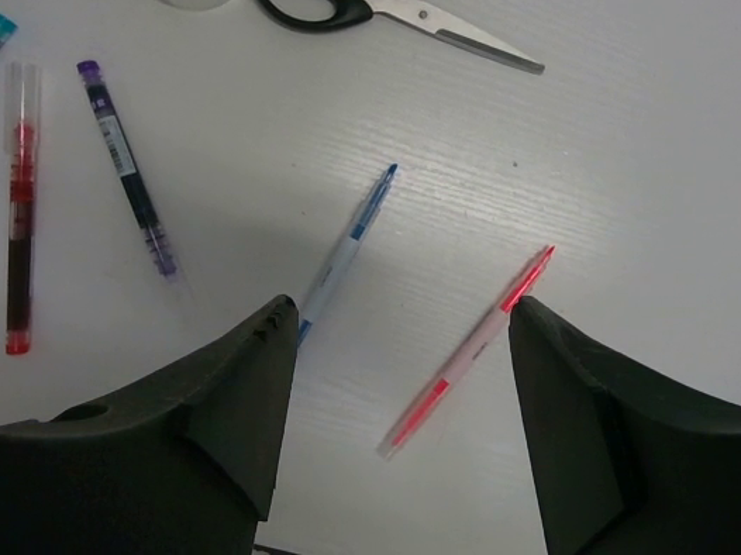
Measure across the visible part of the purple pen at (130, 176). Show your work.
True span ≈ 11.1 cm
Edge pixels: (85, 62), (170, 277)
Apparent span = √((170 - 85)² + (277 - 62)²) = 231 px
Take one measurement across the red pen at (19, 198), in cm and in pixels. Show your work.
True span ≈ 14.0 cm
Edge pixels: (14, 354), (24, 64)
Apparent span = √((24 - 14)² + (354 - 64)²) = 290 px
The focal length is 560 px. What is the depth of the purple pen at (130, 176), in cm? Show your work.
Depth = focal length × true span / apparent span = 560 × 11.1 / 231 = 26.9 cm
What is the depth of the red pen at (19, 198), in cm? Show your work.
Depth = focal length × true span / apparent span = 560 × 14.0 / 290 = 27.0 cm
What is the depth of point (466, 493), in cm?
30.6
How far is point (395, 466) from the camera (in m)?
0.30
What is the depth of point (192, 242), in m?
0.28
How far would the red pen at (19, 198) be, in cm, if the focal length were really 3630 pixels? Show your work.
Depth = focal length × true span / apparent span = 3630 × 14.0 / 290 = 175.2 cm
